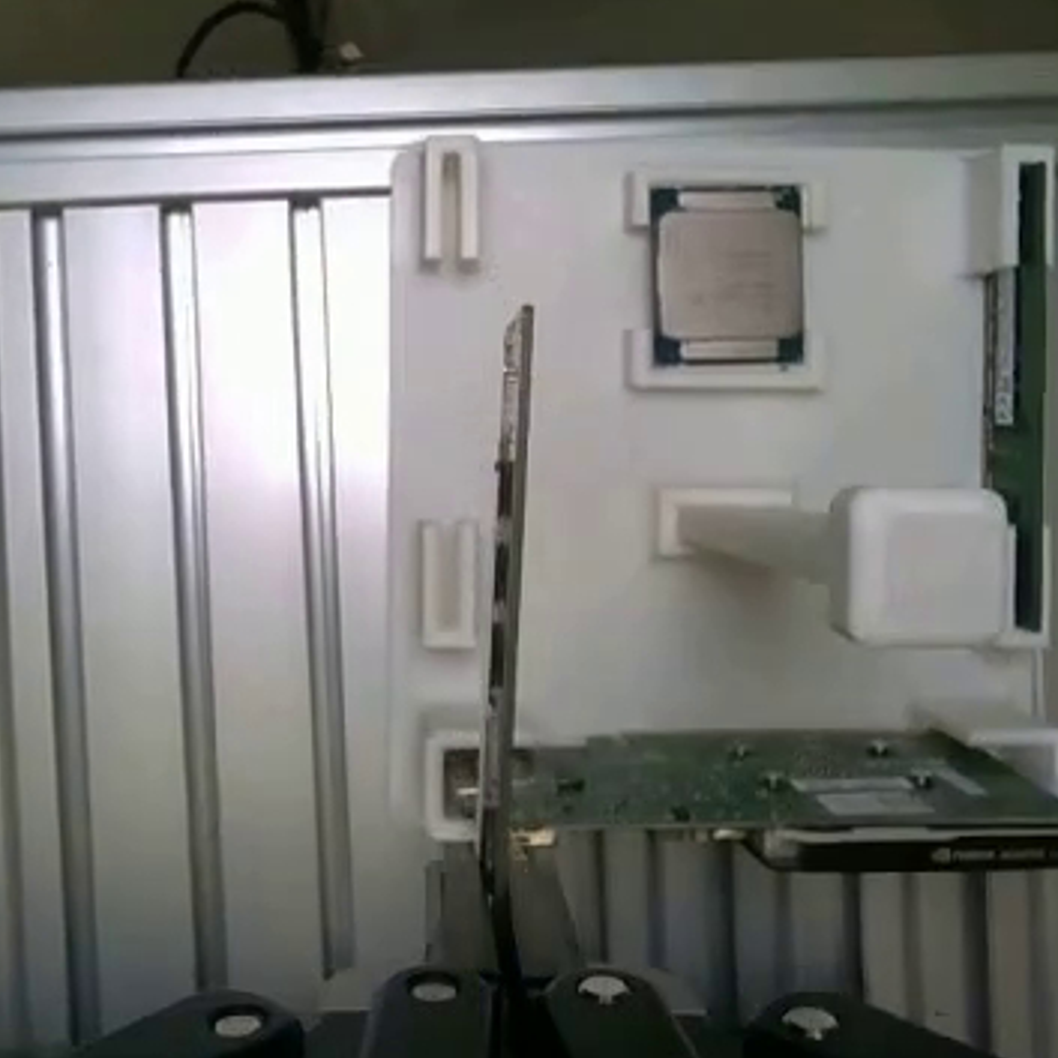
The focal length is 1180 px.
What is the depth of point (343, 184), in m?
0.36
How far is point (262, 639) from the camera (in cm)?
36.1
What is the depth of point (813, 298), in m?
0.36
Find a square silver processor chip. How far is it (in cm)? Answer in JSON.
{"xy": [729, 292], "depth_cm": 34.4}
